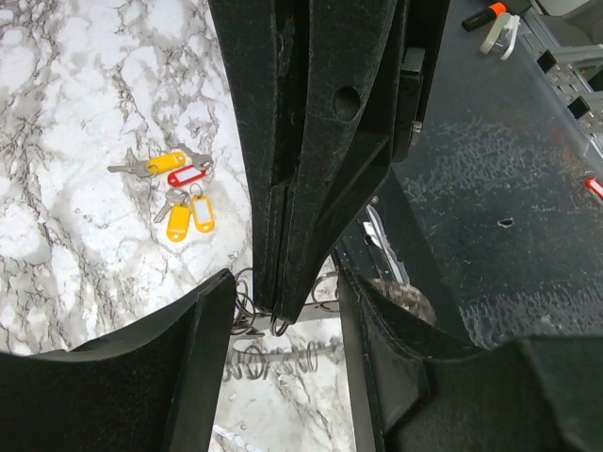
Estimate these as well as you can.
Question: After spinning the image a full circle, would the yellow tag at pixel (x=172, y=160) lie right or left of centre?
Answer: left

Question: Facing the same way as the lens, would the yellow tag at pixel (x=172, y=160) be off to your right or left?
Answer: left

